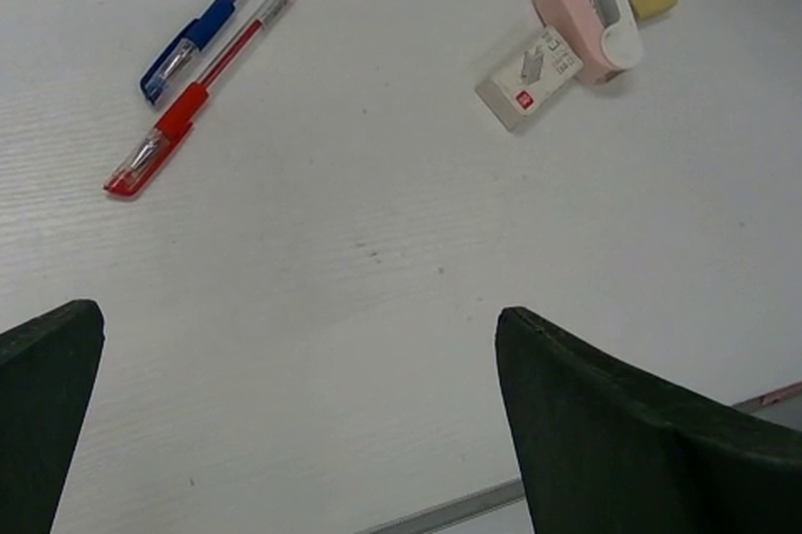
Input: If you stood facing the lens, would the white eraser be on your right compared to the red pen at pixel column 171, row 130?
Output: No
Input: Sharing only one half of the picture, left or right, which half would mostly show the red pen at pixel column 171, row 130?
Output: Left
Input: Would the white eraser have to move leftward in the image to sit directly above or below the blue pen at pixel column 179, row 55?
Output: Yes
